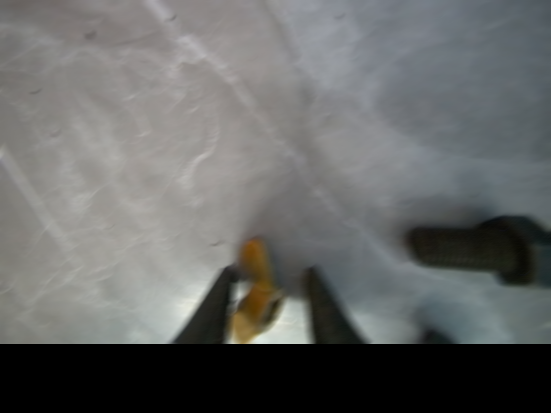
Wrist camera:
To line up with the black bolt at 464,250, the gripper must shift right.
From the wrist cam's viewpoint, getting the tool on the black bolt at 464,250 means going up.
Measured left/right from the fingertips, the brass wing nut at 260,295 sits 4 mm left.
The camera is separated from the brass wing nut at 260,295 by 89 mm.
